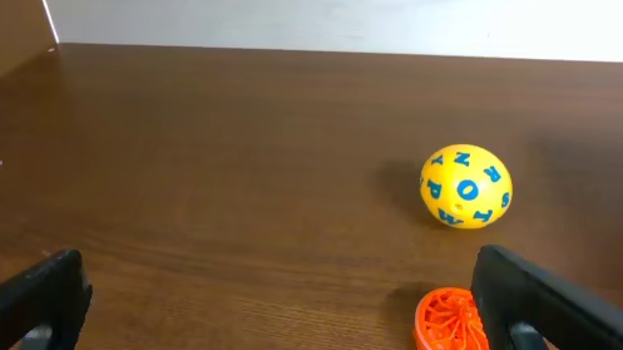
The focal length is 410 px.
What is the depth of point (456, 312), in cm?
23.7
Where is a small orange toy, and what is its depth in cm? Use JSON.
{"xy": [449, 329], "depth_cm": 23.0}
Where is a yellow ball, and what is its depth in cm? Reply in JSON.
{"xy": [465, 180], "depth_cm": 28.6}
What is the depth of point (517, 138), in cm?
41.9
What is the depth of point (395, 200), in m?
0.354
